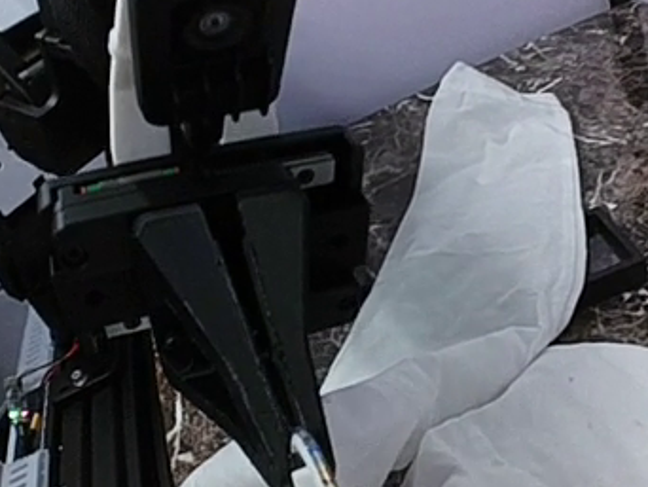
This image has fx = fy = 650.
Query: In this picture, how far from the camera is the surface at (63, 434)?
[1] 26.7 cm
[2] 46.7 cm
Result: 2
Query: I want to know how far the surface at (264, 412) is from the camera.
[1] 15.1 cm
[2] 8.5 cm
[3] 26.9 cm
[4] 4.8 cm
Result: 1
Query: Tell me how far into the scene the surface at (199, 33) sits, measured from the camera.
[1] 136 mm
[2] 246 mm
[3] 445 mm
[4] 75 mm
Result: 1
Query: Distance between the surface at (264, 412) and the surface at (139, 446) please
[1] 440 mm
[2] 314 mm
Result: 2
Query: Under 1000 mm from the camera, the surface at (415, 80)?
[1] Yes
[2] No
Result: 1
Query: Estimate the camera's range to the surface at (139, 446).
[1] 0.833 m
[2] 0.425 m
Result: 2
